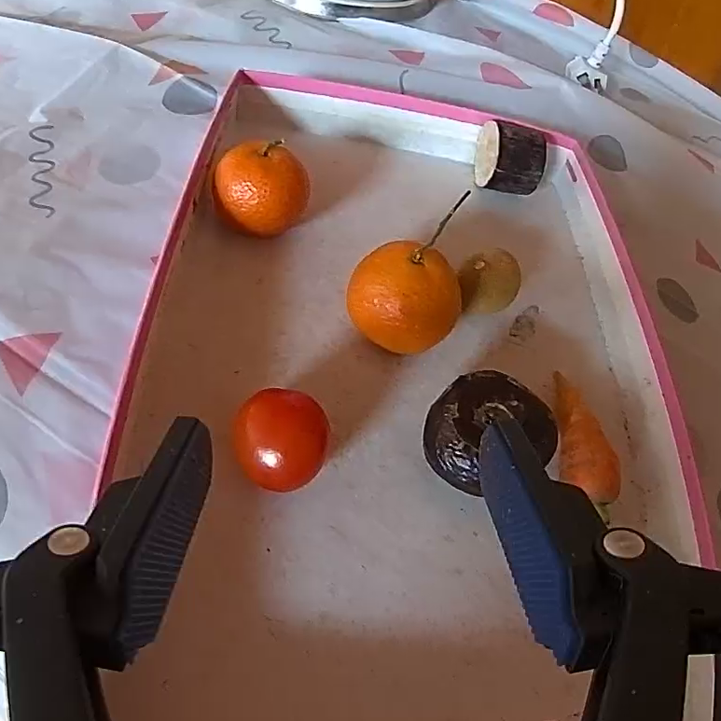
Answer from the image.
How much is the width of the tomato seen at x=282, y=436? 2.9 centimeters
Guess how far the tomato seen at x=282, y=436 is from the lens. 15.6 centimeters
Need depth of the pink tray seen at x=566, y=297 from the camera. 24.8 centimeters
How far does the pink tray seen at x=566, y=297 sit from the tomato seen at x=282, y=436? 15.5 centimeters
